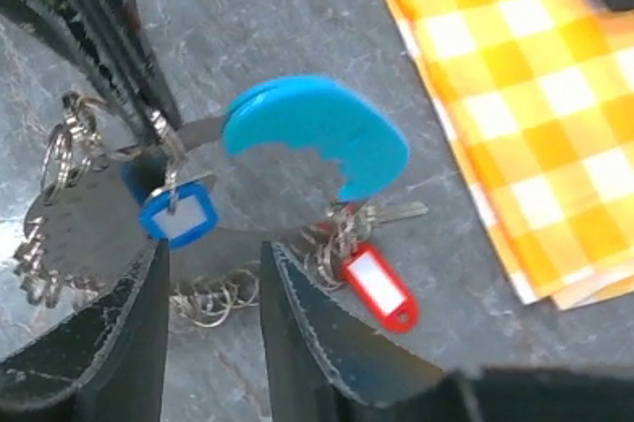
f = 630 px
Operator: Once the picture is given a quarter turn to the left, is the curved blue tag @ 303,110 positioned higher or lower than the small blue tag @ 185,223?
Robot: higher
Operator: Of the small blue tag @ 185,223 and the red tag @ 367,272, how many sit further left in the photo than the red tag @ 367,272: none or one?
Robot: one
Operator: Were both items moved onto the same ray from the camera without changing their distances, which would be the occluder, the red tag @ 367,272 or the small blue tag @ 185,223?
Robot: the small blue tag
